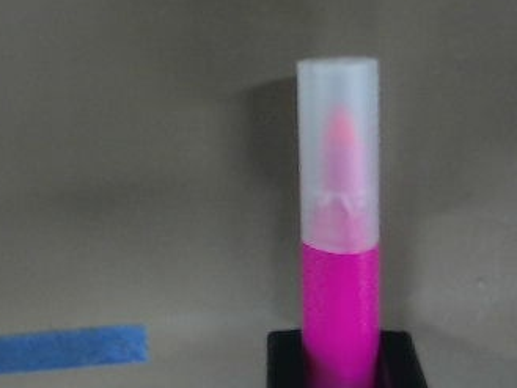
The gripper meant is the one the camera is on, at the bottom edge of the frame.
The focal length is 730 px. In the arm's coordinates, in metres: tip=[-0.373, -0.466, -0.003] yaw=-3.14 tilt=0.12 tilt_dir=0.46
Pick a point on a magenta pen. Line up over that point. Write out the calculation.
Magenta pen: at (340, 253)
Where the gripper would land: (338, 375)
Offset right in the picture: about 0.001 m
Offset up in the picture: about 0.035 m
Picture right, in the arm's axes = (cos(yaw), sin(yaw)) = (cos(-3.14), sin(-3.14)) = (-1.000, -0.002)
Picture up, in the arm's axes = (-sin(yaw), cos(yaw)) = (0.002, -1.000)
Move = offset right * picture right + offset up * picture up = 0.001 * (-1.000, -0.002) + 0.035 * (0.002, -1.000) = (-0.001, -0.035) m
New position = tip + move = (-0.373, -0.466) + (-0.001, -0.035) = (-0.374, -0.501) m
Length of the move = sqrt((-0.001)^2 + (-0.035)^2) = 0.035 m
Lined up before moving (within 0.02 m)? 0.035 >= 0.02, so no
